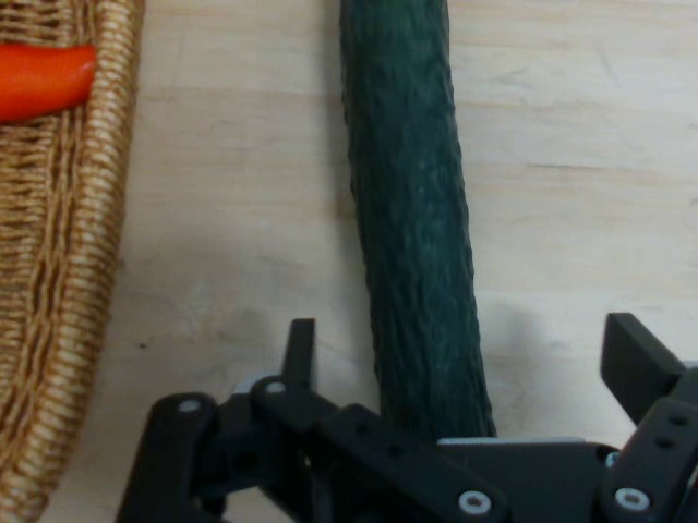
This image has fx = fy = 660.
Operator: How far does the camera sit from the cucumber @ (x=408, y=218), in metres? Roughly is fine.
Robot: 0.21m.
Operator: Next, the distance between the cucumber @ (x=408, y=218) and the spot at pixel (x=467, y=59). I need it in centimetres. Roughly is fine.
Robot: 9cm.
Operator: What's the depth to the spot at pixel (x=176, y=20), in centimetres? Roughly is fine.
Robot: 26cm.
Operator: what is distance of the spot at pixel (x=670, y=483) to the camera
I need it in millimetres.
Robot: 97mm.
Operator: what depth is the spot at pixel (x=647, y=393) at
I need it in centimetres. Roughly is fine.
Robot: 16cm.
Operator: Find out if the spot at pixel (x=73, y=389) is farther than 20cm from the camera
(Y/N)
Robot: N.
